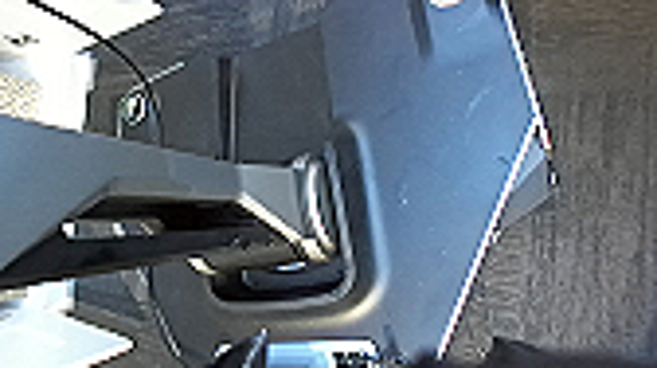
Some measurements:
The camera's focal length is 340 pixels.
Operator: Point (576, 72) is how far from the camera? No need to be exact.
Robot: Around 65 centimeters
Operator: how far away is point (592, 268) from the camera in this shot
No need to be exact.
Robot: Around 61 centimeters
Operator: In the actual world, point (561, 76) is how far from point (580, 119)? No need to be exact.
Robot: Around 9 centimeters
